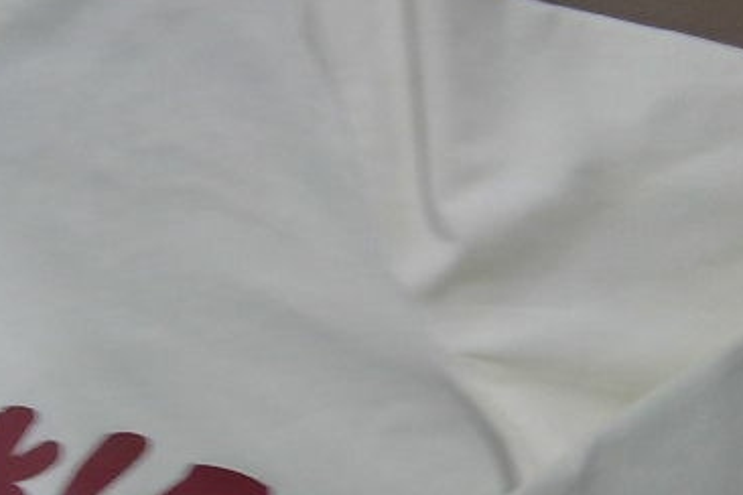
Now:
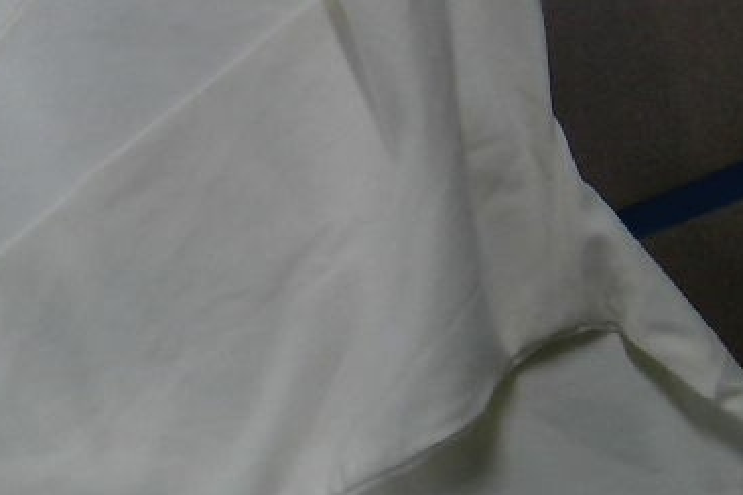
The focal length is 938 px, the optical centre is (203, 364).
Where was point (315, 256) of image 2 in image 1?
[231, 437]
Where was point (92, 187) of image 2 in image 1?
out of view
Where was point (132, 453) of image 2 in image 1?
out of view
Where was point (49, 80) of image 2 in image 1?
out of view
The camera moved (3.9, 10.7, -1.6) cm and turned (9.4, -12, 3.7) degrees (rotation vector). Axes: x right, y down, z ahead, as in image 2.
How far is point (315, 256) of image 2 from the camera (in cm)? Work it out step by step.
Same point in image 1: (231, 437)
Lens distortion: small
Corrected for the turn = (231, 437) rotated by (-9.4, 12, -3.7) degrees = (446, 592)
Shift in y = 592 - 256 = 336 px
Pixels from centre = 592 - 364 = 228 px
Depth = (focal length × move down - pixels from centre × move ahead) / shift = (938 × 10.7 - 228 × (-1.6)) / 336 = (10036.6 - (-364.8)) / 336 = 10401.4 / 336 = 31.0 cm
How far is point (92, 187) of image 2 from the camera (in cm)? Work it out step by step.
Same point in image 1: out of view, so can't triangulate
Depth ≈ 34.7 cm
